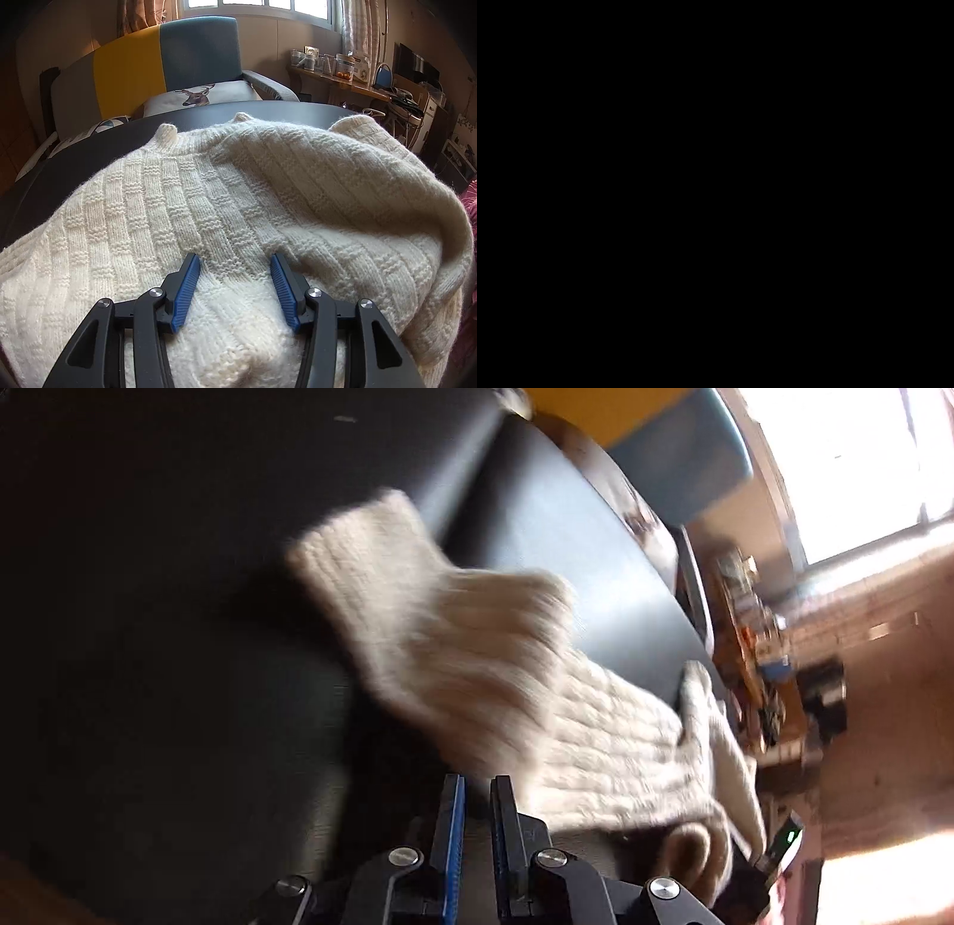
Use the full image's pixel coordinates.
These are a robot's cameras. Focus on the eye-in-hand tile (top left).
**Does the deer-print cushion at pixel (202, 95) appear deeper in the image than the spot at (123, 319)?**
yes

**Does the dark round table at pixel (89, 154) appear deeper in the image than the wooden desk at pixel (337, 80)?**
no

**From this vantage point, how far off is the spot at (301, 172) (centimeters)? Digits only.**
14.5

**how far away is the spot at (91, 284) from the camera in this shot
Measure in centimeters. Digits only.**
9.8

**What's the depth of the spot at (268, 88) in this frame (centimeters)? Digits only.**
52.3

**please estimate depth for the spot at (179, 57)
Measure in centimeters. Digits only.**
61.6

